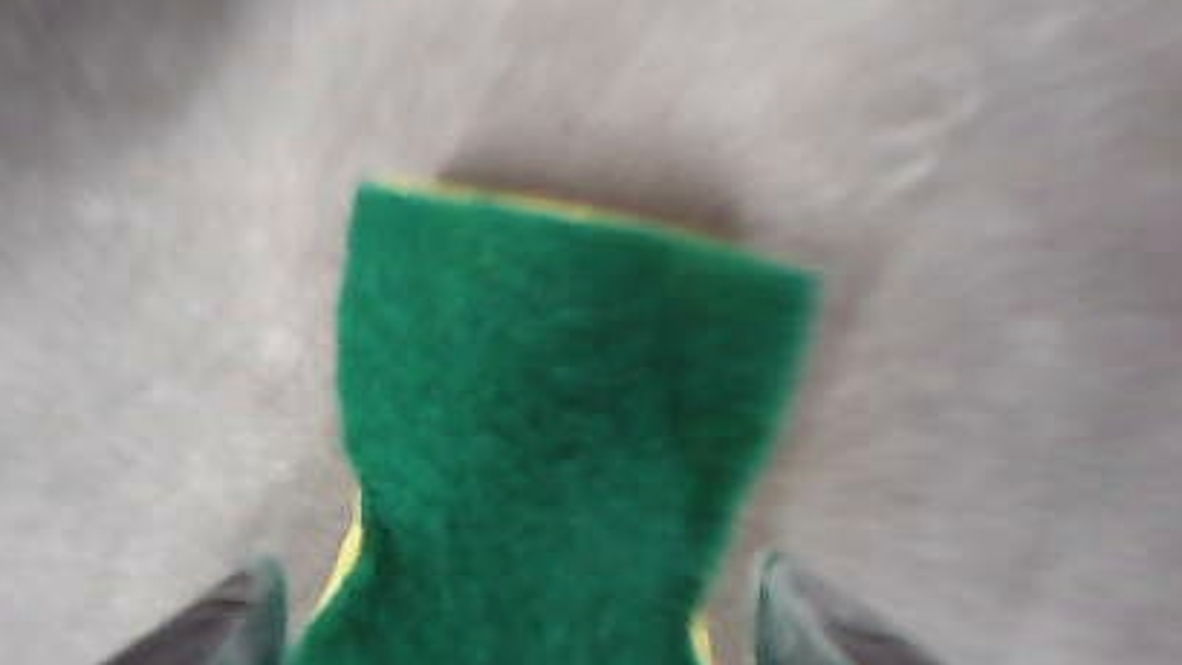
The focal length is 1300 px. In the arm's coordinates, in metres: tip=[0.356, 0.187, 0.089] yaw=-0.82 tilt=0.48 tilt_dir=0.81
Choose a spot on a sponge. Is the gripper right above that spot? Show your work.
Sponge: pixel (567, 380)
Going straight down, the gripper lands at: (530, 564)
Gap right in the picture ~ 0.005 m
Gap up in the picture ~ 0.026 m
Picture right, in the arm's axes = (cos(yaw), sin(yaw)) = (cos(-0.82), sin(-0.82)) = (0.682, -0.731)
Picture up, in the arm's axes = (-sin(yaw), cos(yaw)) = (0.731, 0.682)
Move = gap right * picture right + gap up * picture up = 0.005 * (0.682, -0.731) + 0.026 * (0.731, 0.682) = (0.022, 0.014) m
New position = tip + move = (0.356, 0.187) + (0.022, 0.014) = (0.378, 0.201) m
Distance to move = sqrt(0.022**2 + 0.014**2) = 0.026 m
Lined up (within 0.02 m)? 0.026 >= 0.02, so no
